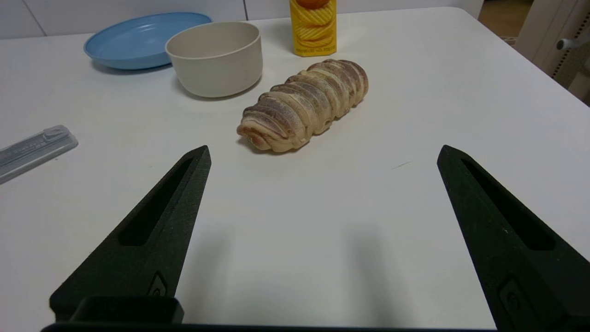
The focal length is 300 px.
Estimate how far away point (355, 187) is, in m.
0.25
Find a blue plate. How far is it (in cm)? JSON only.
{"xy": [142, 38], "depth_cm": 52.8}
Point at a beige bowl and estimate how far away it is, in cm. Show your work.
Location: (215, 58)
Edges: (173, 67), (261, 52)
Size in the image = √((261 - 173)² + (67 - 52)²) = 89 px
True size ≈ 10.2 cm
Distance = focal length × true size / size in the image = 300 × 10.2 / 89 = 34.4 cm
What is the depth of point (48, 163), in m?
0.30
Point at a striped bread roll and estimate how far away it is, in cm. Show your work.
Location: (303, 105)
Edges: (286, 80), (322, 133)
Size in the image = √((322 - 286)² + (133 - 80)²) = 64 px
True size ≈ 6.2 cm
Distance = focal length × true size / size in the image = 300 × 6.2 / 64 = 29.1 cm
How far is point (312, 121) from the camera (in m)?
0.27
